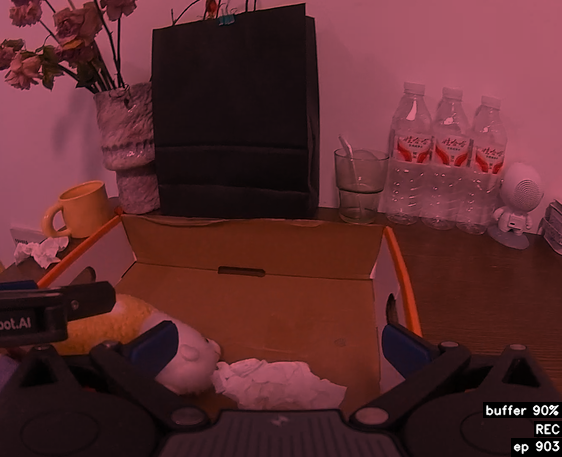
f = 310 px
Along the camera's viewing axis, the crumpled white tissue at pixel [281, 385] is 197mm out.
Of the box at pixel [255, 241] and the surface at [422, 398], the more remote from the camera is the box at pixel [255, 241].
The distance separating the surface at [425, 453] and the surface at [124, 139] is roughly 559mm.
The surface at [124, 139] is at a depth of 476mm.
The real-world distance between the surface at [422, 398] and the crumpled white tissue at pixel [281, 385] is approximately 158mm.
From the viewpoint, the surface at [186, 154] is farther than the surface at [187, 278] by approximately 98mm.
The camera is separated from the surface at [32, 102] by 648mm.
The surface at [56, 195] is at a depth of 766mm.
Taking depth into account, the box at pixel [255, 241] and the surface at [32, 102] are 851mm apart.
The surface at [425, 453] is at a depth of 40mm.
